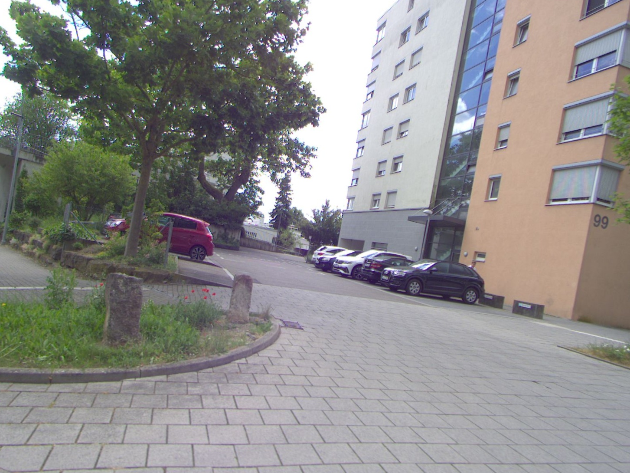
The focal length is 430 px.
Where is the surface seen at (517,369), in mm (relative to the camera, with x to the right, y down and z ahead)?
(3034, 1938, 6678)

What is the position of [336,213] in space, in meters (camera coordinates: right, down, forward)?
(2.17, -2.36, 46.08)

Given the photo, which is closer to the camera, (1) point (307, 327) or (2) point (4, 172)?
(1) point (307, 327)

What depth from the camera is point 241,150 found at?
12.7 m

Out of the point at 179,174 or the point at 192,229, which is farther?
the point at 179,174

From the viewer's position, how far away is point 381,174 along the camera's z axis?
37744mm

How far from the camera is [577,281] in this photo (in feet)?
60.5

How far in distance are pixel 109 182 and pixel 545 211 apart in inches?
790

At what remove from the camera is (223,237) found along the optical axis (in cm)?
3187

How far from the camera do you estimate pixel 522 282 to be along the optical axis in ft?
68.9

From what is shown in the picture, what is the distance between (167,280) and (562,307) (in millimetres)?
16601

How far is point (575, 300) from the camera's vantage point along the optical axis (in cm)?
1837

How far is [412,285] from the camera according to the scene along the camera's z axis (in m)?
17.3

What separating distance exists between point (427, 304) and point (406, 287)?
3.15 m

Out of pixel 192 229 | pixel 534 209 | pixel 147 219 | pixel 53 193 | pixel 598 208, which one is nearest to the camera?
pixel 147 219

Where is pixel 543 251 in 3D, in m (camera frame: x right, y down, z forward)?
(10.27, 0.67, 20.26)

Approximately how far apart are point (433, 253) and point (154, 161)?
2407 cm

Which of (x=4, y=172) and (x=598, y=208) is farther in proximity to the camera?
(x=4, y=172)

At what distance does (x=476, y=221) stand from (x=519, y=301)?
541 cm

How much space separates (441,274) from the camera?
17.7 meters

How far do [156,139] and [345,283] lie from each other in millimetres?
9368

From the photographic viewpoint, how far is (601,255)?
1862 cm

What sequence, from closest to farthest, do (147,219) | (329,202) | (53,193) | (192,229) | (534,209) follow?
(147,219) → (192,229) → (534,209) → (53,193) → (329,202)
